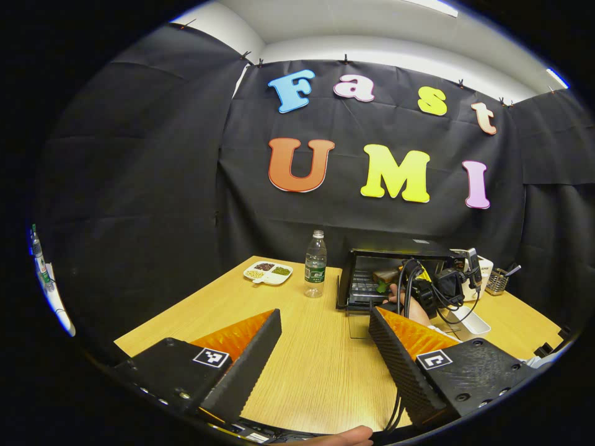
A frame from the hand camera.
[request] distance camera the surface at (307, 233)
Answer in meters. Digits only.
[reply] 0.870
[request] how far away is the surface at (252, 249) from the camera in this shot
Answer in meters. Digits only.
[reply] 0.945
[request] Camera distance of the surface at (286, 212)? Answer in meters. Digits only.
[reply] 0.883
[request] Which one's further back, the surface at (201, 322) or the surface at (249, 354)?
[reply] surface at (201, 322)
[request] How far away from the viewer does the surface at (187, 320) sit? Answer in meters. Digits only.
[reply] 0.342
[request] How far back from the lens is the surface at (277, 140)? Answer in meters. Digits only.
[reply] 0.869
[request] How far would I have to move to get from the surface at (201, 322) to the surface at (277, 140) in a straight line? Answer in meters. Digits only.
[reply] 0.866
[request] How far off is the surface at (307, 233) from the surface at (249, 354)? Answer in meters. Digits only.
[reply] 0.793
